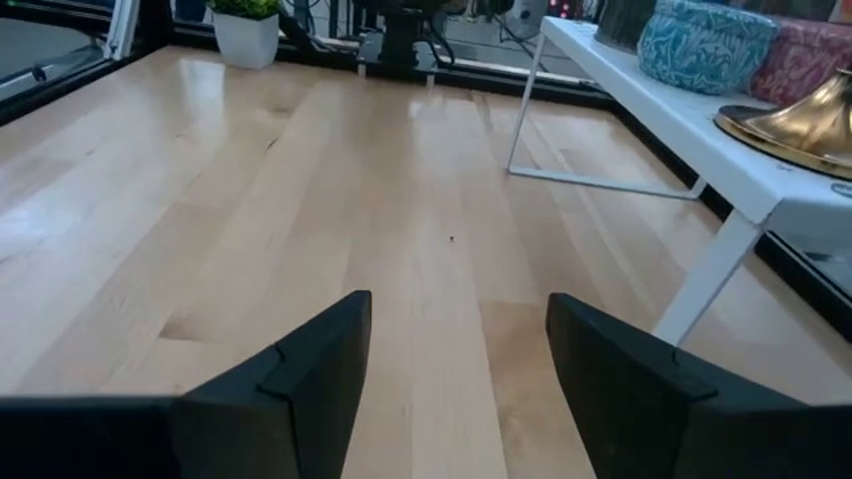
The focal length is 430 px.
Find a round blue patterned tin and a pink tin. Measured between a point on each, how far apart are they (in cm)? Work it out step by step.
Round blue patterned tin: at (706, 40), depth: about 21.5 cm
Pink tin: at (812, 47), depth: about 21.8 cm
Difference in the image plane: about 5.6 cm
Depth difference = 21.8 - 21.5 = 0.3 cm
Straight-line distance = sqrt(difference in the image plane^2 + depth difference^2) = sqrt(5.6^2 + 0.3^2) = 5.6 cm
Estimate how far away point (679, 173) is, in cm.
53.7
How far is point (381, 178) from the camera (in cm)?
41.3
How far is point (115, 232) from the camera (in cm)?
29.6
